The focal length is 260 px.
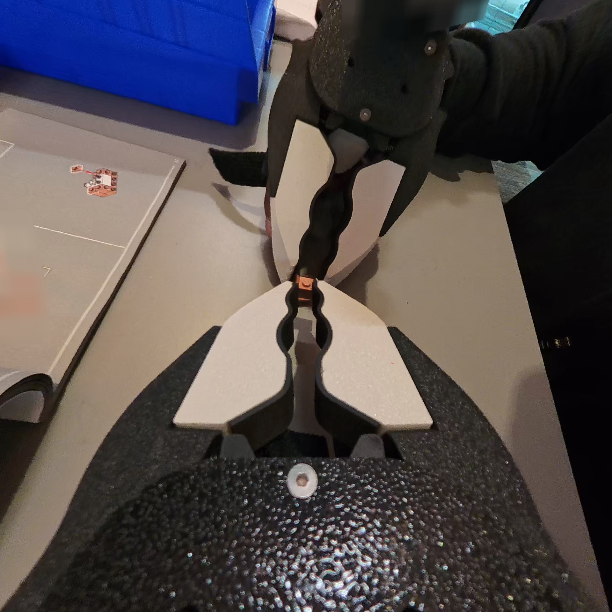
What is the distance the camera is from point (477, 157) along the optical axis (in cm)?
32.6

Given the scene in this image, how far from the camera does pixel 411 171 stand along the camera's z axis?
0.492 ft

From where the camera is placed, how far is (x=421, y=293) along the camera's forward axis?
21.2 centimetres

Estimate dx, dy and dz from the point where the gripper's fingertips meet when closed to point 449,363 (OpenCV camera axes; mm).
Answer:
(107, 53, 47)

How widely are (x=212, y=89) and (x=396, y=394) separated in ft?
0.89

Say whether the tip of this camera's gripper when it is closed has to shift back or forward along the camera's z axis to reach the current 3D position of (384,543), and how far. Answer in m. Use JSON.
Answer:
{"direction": "back", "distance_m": 0.101}

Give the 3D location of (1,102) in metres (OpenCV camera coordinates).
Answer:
(-0.229, -0.154, 0.193)

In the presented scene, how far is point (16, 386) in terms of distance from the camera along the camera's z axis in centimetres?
10.3

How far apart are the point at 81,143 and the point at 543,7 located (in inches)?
38.04

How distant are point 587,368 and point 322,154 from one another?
0.804 feet

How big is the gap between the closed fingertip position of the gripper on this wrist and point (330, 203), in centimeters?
12.1

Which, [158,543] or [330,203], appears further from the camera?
[330,203]

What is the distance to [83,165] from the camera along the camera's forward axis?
18.5cm

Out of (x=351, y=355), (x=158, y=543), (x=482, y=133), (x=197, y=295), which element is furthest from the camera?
(x=482, y=133)

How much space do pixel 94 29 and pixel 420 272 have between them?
303 mm

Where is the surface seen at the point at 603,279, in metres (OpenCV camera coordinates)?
(0.225, -0.020, 0.194)

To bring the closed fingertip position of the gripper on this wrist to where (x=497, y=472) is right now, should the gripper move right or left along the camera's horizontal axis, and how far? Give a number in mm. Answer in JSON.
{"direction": "right", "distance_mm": 41}

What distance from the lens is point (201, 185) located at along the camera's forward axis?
20.6 centimetres

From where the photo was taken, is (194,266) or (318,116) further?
(194,266)

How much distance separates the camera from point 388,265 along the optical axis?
21.6 centimetres

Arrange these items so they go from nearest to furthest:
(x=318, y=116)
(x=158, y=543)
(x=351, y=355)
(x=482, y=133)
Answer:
(x=158, y=543) → (x=351, y=355) → (x=318, y=116) → (x=482, y=133)

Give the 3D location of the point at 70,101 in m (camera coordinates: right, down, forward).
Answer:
(-0.193, -0.167, 0.210)

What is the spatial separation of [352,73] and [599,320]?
0.788ft

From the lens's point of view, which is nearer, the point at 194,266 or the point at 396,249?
the point at 194,266

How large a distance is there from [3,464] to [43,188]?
0.16m

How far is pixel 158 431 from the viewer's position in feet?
0.20

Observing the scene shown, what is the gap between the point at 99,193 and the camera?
178 mm
